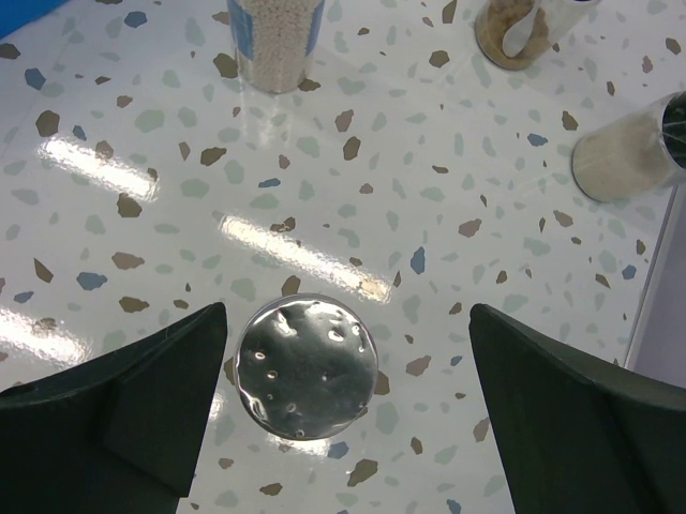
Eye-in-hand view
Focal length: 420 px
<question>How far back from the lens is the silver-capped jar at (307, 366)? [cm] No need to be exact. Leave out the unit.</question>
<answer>16</answer>
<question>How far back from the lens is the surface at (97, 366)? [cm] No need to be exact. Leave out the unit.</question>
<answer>9</answer>
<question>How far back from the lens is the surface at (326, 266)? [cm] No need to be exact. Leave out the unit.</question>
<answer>32</answer>
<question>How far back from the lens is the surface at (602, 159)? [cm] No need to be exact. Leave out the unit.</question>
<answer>34</answer>
